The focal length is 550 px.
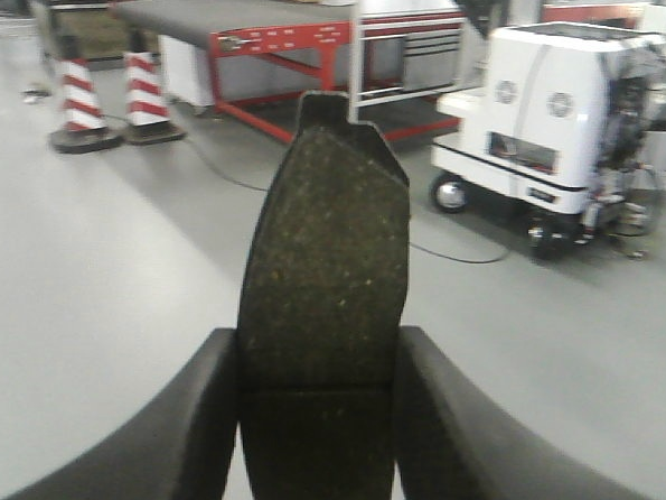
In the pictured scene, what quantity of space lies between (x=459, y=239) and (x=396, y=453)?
7.467 ft

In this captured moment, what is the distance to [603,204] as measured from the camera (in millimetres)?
2169

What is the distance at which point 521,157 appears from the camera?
85.31 inches

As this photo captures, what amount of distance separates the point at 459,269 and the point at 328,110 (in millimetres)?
2039

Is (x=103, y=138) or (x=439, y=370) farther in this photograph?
(x=103, y=138)

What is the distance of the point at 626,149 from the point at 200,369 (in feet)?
7.984

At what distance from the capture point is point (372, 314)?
0.161m

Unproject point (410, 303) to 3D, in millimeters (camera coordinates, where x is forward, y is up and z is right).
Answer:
(1923, -183, 267)

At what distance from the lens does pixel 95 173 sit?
112.78 inches

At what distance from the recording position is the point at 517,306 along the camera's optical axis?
6.305 ft

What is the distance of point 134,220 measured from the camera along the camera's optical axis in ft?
7.854

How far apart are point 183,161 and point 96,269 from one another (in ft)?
3.783

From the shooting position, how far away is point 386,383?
0.542 feet

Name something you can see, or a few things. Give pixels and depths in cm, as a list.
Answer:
- conveyor (219, 12): 258.6 cm

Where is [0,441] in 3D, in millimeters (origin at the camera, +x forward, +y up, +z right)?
(1339, -461, -802)

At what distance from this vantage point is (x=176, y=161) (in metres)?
3.030

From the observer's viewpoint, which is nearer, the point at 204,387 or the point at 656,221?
the point at 204,387

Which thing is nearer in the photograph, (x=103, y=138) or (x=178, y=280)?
(x=178, y=280)
